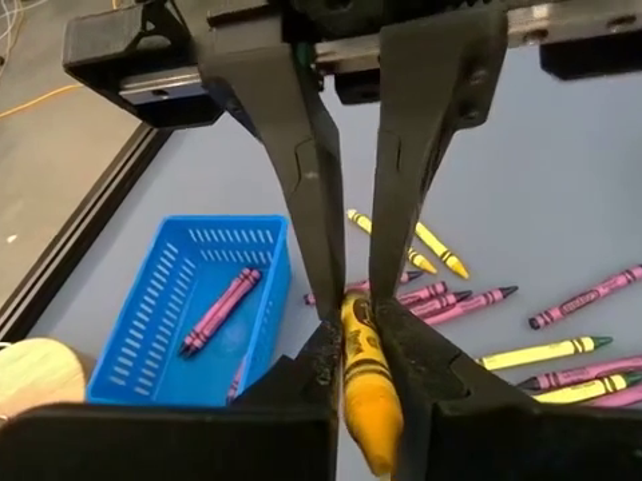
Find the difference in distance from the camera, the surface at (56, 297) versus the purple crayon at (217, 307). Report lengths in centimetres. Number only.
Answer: 6.3
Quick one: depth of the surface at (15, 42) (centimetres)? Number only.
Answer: 293.7
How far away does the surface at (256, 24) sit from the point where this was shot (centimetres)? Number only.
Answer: 12.2
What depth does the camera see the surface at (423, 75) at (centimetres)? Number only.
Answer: 11.1
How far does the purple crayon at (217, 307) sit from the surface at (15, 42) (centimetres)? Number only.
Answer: 363.4
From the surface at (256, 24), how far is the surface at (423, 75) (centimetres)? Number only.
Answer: 5.0
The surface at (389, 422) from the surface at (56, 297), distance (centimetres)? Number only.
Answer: 43.7
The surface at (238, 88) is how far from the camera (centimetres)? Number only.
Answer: 12.3
